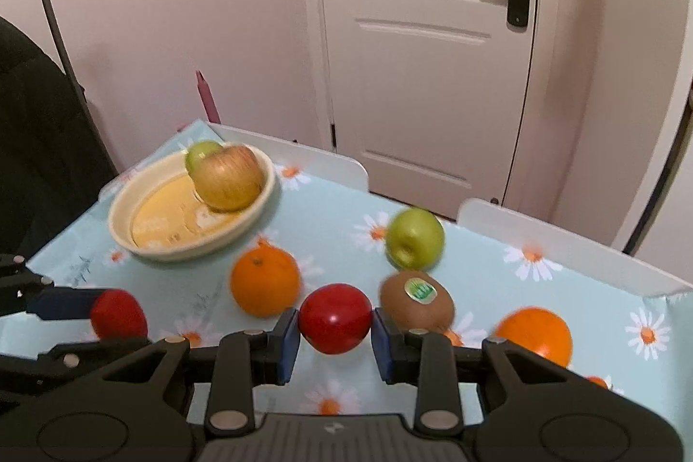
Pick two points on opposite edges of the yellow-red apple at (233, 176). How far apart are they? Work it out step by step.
Real size ≈ 7.2 cm
Edge pixels: (198, 195), (259, 164)
Apparent size = √((259 - 198)² + (195 - 164)²) = 68 px
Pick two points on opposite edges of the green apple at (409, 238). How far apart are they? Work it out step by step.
Real size ≈ 5.1 cm
Edge pixels: (384, 237), (445, 241)
Apparent size = √((445 - 384)² + (241 - 237)²) = 61 px
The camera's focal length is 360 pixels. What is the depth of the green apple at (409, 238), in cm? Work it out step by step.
Depth = focal length × real size / apparent size = 360 × 5.1 / 61 = 30.1 cm
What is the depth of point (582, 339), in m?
0.235
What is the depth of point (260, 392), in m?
0.237
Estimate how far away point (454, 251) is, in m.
0.322
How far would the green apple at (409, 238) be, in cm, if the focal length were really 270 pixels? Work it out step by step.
Depth = focal length × real size / apparent size = 270 × 5.1 / 61 = 22.6 cm
